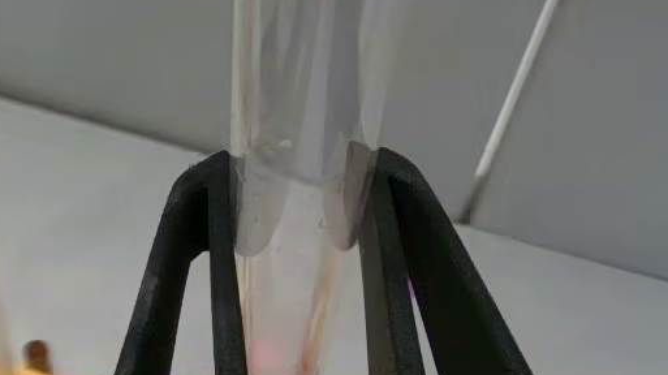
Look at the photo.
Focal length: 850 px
What's the distance to pixel <563, 241> from the camera position?
(A) 183.2 cm
(B) 87.4 cm
(C) 41.7 cm
C
Tell me how far into the scene pixel <123, 123> sits, measured from the camera.
(A) 79.0 cm
(B) 13.2 cm
(C) 23.9 cm
(D) 43.5 cm
D
Could you figure out which of pixel <81, 113> and pixel <628, 80> is farther away?
(A) pixel <628, 80>
(B) pixel <81, 113>
B
In this image, which is closer: pixel <651, 223> or pixel <487, 24>?
(A) pixel <487, 24>
(B) pixel <651, 223>
A
Next, the distance between pixel <628, 80> and pixel <651, 223>.
(A) 26.8 cm
(B) 8.0 cm
(C) 17.9 cm
(D) 12.0 cm
B
Could you work out the distance between pixel <123, 123> and pixel <81, 113>?
(A) 4.5 cm
(B) 2.4 cm
(C) 8.5 cm
B
